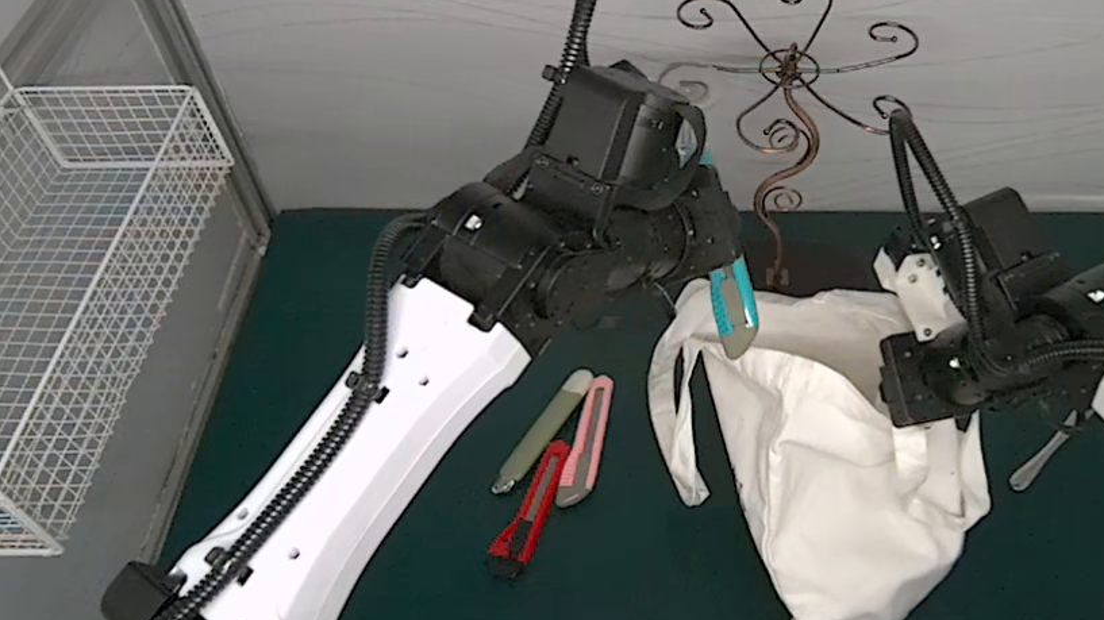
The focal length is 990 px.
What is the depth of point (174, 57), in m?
1.050
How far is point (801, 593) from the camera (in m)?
0.800
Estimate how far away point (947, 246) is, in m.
0.637
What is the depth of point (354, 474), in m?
0.448
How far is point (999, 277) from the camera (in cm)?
61.2
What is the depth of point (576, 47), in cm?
52.1
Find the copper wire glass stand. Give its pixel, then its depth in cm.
(787, 110), 95.5 cm
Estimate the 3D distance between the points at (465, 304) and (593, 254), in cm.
7.0
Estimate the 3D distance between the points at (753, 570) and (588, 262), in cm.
40.3
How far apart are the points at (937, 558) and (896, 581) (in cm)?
4.6
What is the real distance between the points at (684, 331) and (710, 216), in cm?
22.8
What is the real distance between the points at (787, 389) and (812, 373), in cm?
2.3
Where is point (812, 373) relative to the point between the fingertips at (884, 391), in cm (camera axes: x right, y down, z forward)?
-6.6, -1.8, -5.7
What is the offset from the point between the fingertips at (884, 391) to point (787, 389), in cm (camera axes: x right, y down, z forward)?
-8.6, -0.6, -5.5
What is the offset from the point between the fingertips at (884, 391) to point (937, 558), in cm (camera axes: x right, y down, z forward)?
4.9, 14.4, 2.2
